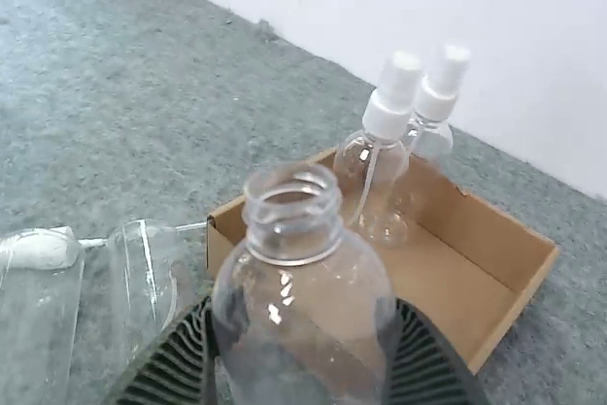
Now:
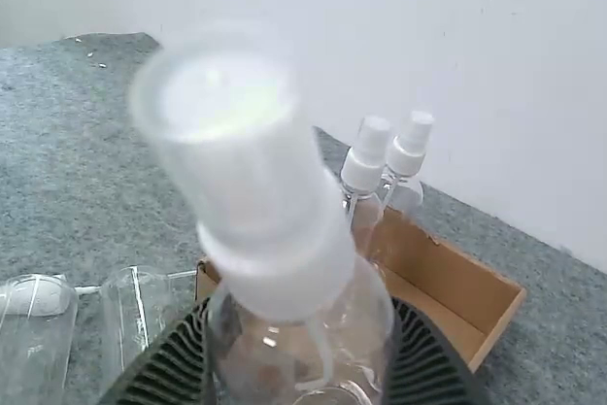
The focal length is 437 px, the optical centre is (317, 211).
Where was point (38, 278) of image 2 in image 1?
[41, 232]
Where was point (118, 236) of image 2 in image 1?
[125, 184]
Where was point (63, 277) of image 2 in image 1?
[69, 229]
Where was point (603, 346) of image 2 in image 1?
out of view
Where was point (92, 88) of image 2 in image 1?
[92, 21]
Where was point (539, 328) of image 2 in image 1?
[568, 284]
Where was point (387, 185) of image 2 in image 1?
[413, 131]
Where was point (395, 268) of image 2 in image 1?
[420, 220]
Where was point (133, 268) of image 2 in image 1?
[140, 222]
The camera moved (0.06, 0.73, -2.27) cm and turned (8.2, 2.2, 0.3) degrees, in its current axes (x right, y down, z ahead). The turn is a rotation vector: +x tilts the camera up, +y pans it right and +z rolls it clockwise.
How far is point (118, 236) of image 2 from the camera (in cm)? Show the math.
In image 1: (125, 184)
Lens distortion: small
Without the rotation = (125, 184) rotated by (-8.2, -2.2, -0.3) degrees = (104, 248)
Shift in x = 104 - 118 = -14 px
Pixels from centre = 104 - 317 = -213 px
Depth = (focal length · move right - pixels from centre · move ahead) / shift = (437 · 0.06 - (-213) · (-2.27)) / (-14) = (26.22 - 483.51) / (-14) = -457.29 / (-14) = 32.7 cm
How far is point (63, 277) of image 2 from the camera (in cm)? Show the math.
In image 1: (69, 229)
Lens distortion: small
Without the rotation = (69, 229) rotated by (-8.2, -2.2, -0.3) degrees = (42, 295)
Shift in x = 42 - 63 = -21 px
Pixels from centre = 42 - 317 = -275 px
Depth = (focal length · move right - pixels from centre · move ahead) / shift = (437 · 0.06 - (-275) · (-2.27)) / (-21) = (26.22 - 624.25) / (-21) = -598.03 / (-21) = 28.5 cm
